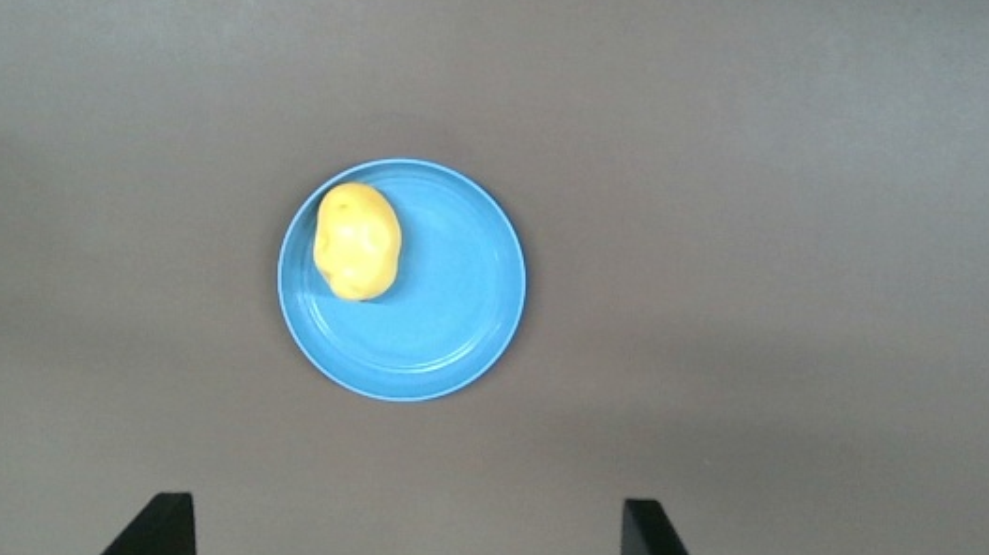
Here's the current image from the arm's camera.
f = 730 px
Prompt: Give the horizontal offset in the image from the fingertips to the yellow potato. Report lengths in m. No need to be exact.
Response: Left: 0.07 m.

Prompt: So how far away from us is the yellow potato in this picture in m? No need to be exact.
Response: Around 0.55 m.

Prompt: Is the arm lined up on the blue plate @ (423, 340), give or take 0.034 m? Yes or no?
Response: No.

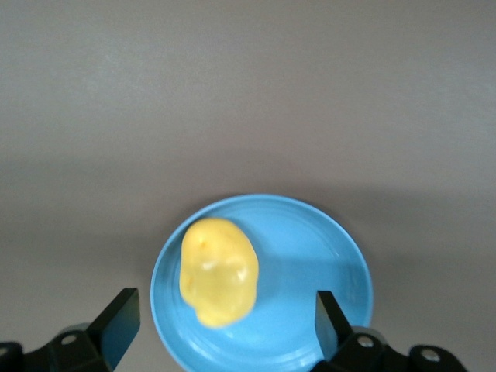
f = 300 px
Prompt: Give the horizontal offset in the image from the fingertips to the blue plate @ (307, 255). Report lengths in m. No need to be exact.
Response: Right: 0.07 m.

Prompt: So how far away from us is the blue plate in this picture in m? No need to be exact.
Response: Around 0.28 m.

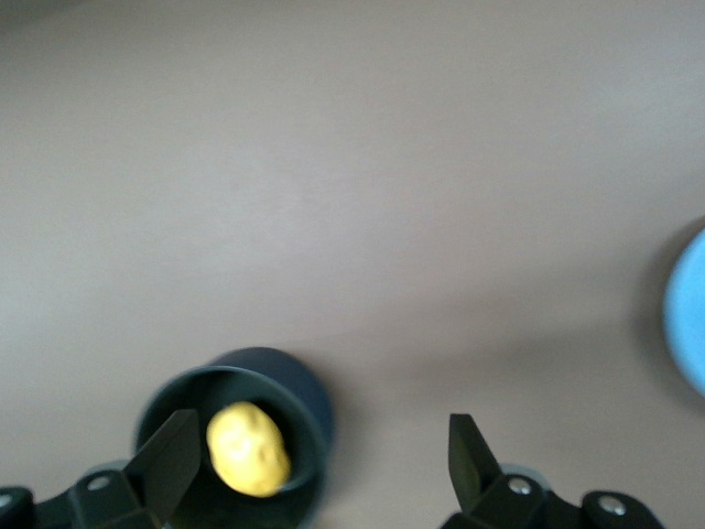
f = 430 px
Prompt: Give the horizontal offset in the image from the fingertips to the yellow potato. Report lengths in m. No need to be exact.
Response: Left: 0.08 m.

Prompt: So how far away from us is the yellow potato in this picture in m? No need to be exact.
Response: Around 0.38 m.

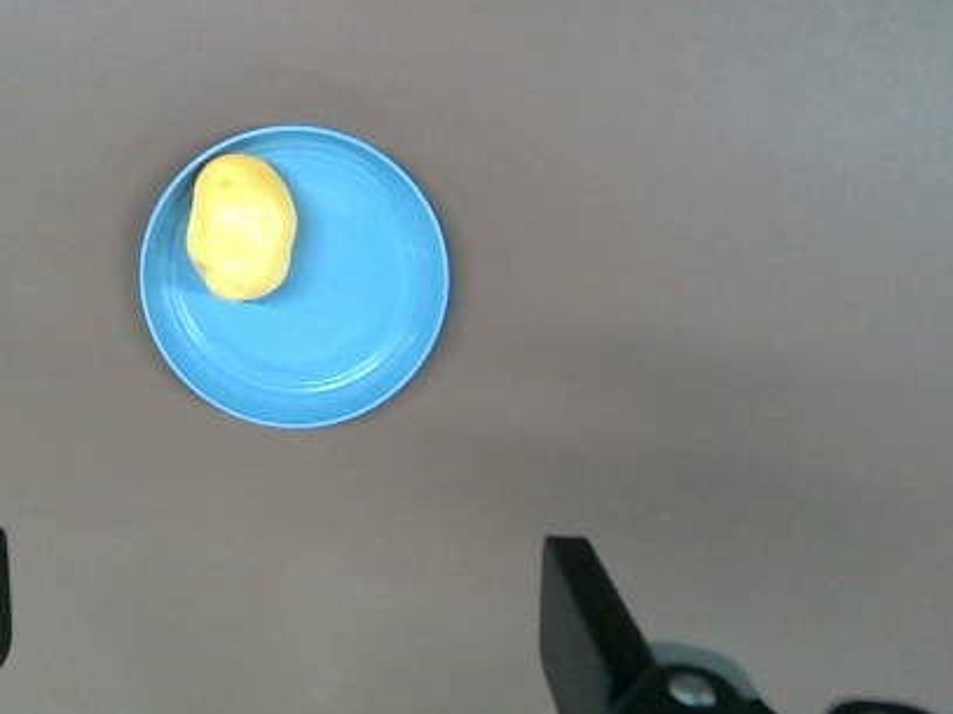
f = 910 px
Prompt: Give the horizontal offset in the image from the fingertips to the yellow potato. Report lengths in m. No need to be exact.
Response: Left: 0.05 m.

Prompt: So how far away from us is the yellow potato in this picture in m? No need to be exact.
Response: Around 0.55 m.

